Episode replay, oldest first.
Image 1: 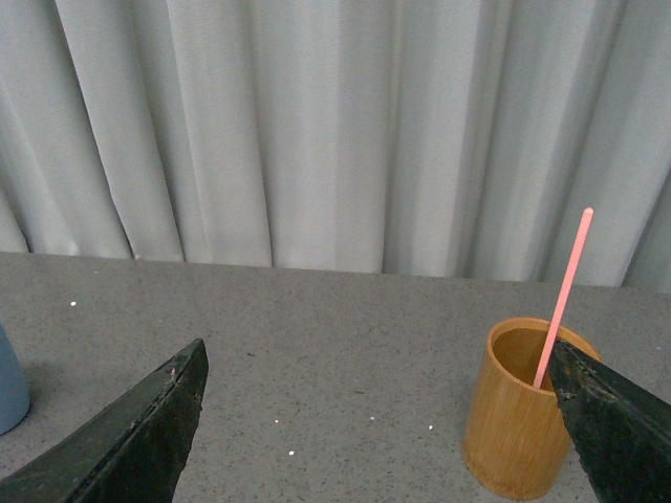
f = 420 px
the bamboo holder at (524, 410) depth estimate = 29.0 centimetres
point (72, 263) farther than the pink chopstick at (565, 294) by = 33.4 centimetres
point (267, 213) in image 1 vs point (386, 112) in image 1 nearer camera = point (386, 112) in image 1
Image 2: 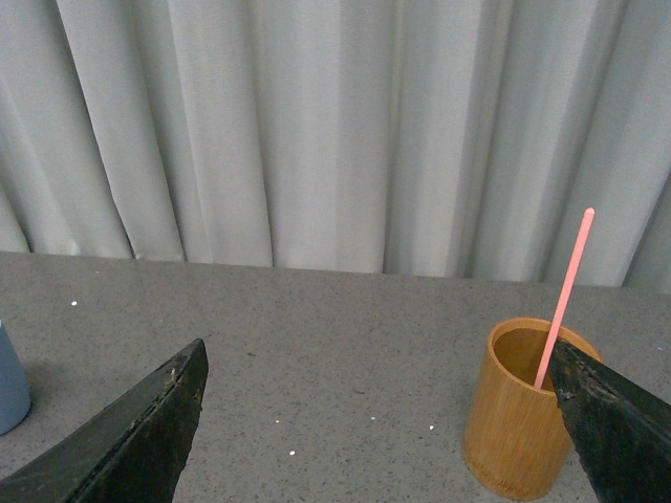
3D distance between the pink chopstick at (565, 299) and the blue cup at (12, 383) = 49.7 centimetres
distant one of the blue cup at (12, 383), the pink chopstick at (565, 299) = the blue cup
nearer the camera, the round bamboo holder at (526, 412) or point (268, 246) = the round bamboo holder at (526, 412)
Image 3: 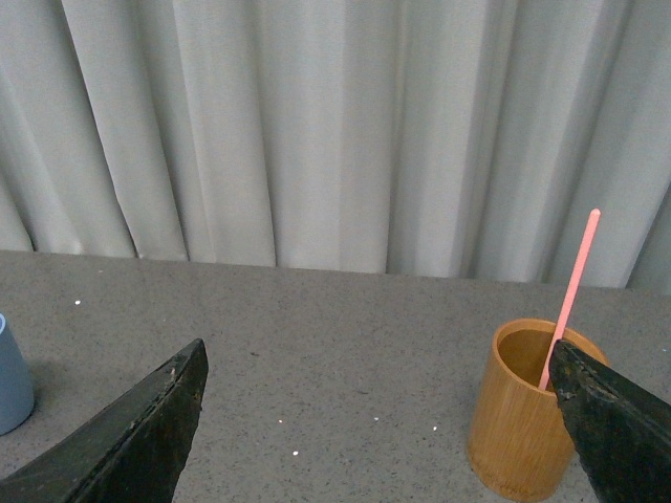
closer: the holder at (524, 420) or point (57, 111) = the holder at (524, 420)
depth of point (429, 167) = 55.9 centimetres
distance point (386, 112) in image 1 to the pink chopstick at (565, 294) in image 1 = 31.8 centimetres
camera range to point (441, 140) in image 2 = 53.3 centimetres
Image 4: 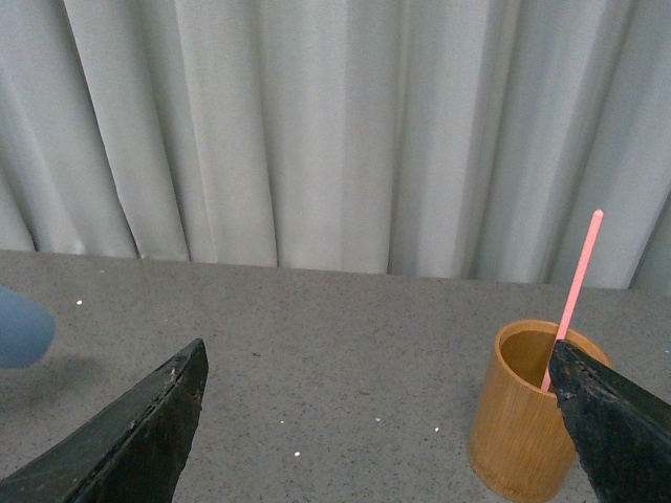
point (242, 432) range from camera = 39.9 centimetres
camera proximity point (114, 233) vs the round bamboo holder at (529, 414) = the round bamboo holder at (529, 414)
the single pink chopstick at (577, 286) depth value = 32.0 centimetres
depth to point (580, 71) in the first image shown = 47.7 centimetres
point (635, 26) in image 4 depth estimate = 48.1 centimetres
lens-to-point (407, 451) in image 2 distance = 38.2 centimetres
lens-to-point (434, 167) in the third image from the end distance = 55.4 centimetres
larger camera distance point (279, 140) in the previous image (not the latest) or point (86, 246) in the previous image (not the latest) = point (86, 246) in the previous image (not the latest)
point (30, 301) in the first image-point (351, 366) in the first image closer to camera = point (351, 366) in the first image
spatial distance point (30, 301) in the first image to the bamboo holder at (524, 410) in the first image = 62.8 centimetres
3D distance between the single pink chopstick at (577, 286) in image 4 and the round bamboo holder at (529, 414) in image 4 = 10.5 centimetres
